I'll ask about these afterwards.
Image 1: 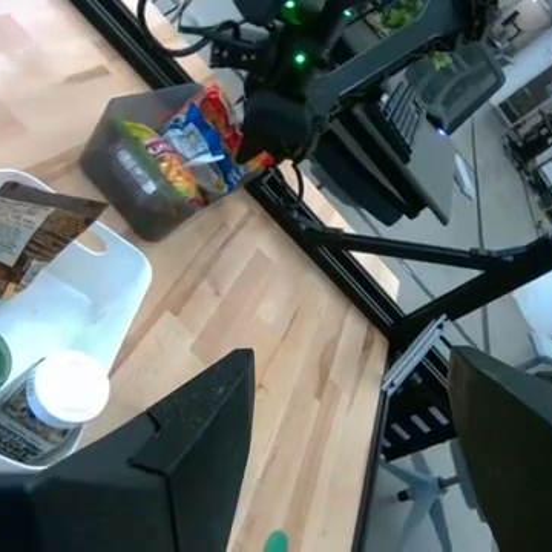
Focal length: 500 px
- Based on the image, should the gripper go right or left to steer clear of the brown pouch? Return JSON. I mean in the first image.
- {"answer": "right"}
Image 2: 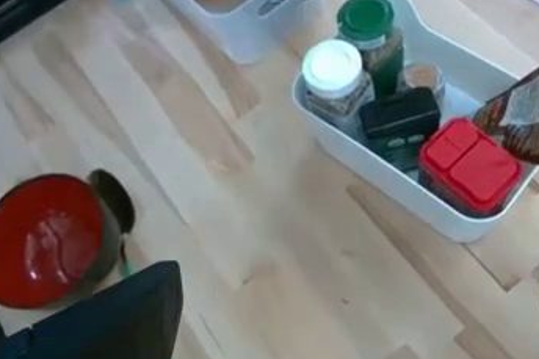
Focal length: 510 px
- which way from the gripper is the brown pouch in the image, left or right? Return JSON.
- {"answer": "right"}
